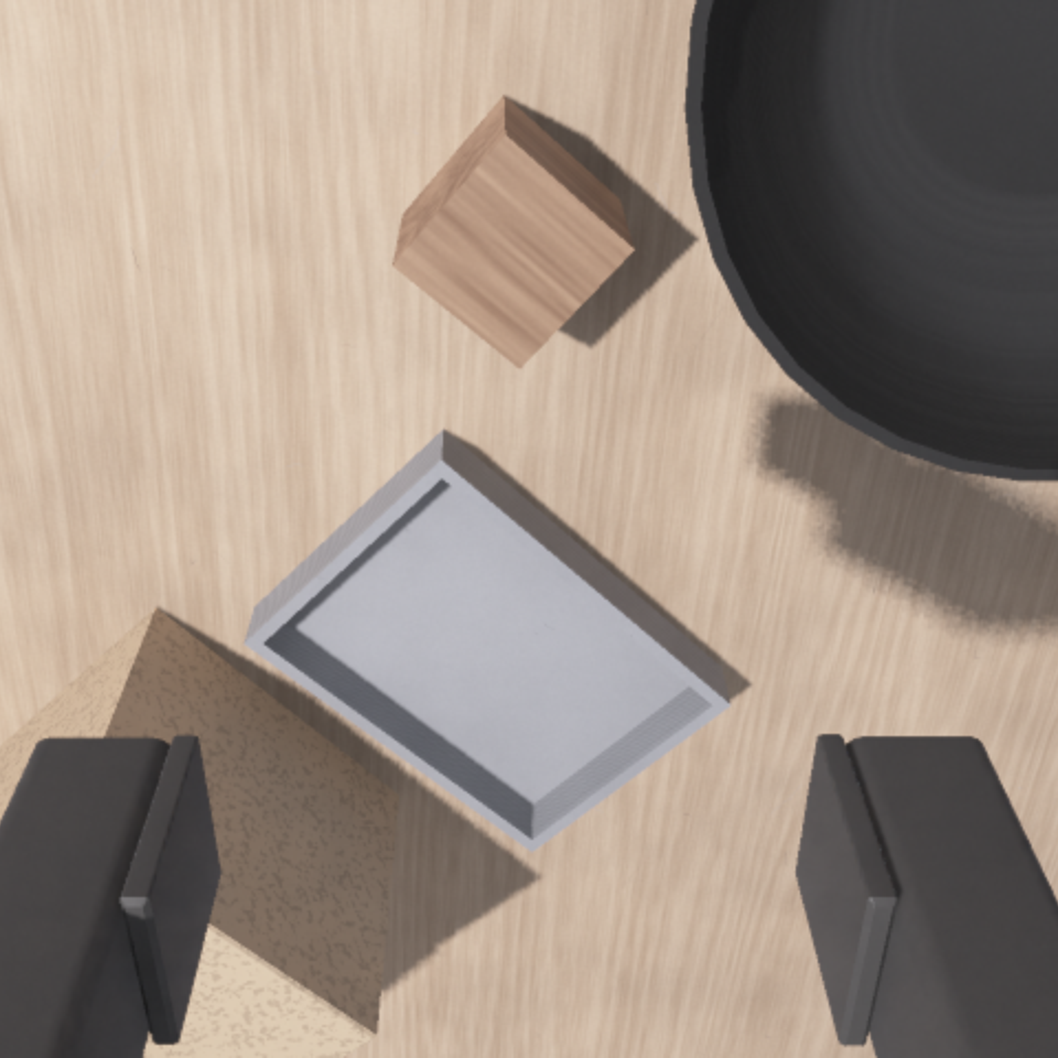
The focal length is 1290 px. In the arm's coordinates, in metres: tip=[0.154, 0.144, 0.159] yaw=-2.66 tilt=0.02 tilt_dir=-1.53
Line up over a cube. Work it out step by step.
Cube: at (512, 234)
Spot straight below the gripper: (499, 247)
Gap right in the image ≈ 0.003 m
Gap up in the image ≈ 0.003 m
Image right, in the arm's axes = (cos(yaw), sin(yaw)) = (cos(-2.66), sin(-2.66)) = (-0.886, -0.463)
Image up, in the arm's axes = (-sin(yaw), cos(yaw)) = (0.463, -0.886)
Move = gap right × image right + gap up × image up = 0.003 × (-0.886, -0.463) + 0.003 × (0.463, -0.886) = (-0.001, -0.004) m
Target = tip + move = (0.154, 0.144) + (-0.001, -0.004) = (0.153, 0.140) m
Distance to move = √((-0.001)² + (-0.004)²) = 0.004 m
Already lined up (within 0.02 m)? 0.004 < 0.02, so yes
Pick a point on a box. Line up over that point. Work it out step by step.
Box: at (274, 854)
Spot straight below the gripper: (499, 247)
Gap right in the image ≈ -0.057 m
Gap up in the image ≈ -0.148 m
Image right, in the arm's axes = (cos(yaw), sin(yaw)) = (cos(-2.66), sin(-2.66)) = (-0.886, -0.463)
Image up, in the arm's axes = (-sin(yaw), cos(yaw)) = (0.463, -0.886)
Move = gap right × image right + gap up × image up = -0.057 × (-0.886, -0.463) + (-0.148) × (0.463, -0.886) = (-0.018, 0.158) m
Target = tip + move = (0.154, 0.144) + (-0.018, 0.158) = (0.136, 0.302) m
Distance to move = √((-0.018)² + 0.158²) = 0.159 m
Already lined up (within 0.02 m)? 0.159 ≥ 0.02, so no
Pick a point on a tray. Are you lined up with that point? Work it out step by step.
Tray: at (486, 646)
Spot straight below the gripper: (499, 247)
Gap right in the image ≈ -0.004 m
Gap up in the image ≈ -0.122 m
Image right, in the arm's axes = (cos(yaw), sin(yaw)) = (cos(-2.66), sin(-2.66)) = (-0.886, -0.463)
Image up, in the arm's axes = (-sin(yaw), cos(yaw)) = (0.463, -0.886)
Move = gap right × image right + gap up × image up = -0.004 × (-0.886, -0.463) + (-0.122) × (0.463, -0.886) = (-0.053, 0.110) m
Target = tip + move = (0.154, 0.144) + (-0.053, 0.110) = (0.101, 0.254) m
Distance to move = √((-0.053)² + 0.110²) = 0.122 m
Lined up (within 0.02 m)? 0.122 ≥ 0.02, so no
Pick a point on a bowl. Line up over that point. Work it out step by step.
Bowl: at (962, 219)
Spot straight below the gripper: (499, 247)
Gap right in the image ≈ 0.104 m
Gap up in the image ≈ -0.005 m (as if seen from straight overhead; perspective puts the point's pixel above the landing spot)
Image right, in the arm's axes = (cos(yaw), sin(yaw)) = (cos(-2.66), sin(-2.66)) = (-0.886, -0.463)
Image up, in the arm's axes = (-sin(yaw), cos(yaw)) = (0.463, -0.886)
Move = gap right × image right + gap up × image up = 0.104 × (-0.886, -0.463) + (-0.005) × (0.463, -0.886) = (-0.094, -0.044) m
Target = tip + move = (0.154, 0.144) + (-0.094, -0.044) = (0.060, 0.100) m
Distance to move = √((-0.094)² + (-0.044)²) = 0.104 m
Already lined up (within 0.02 m)? 0.104 ≥ 0.02, so no
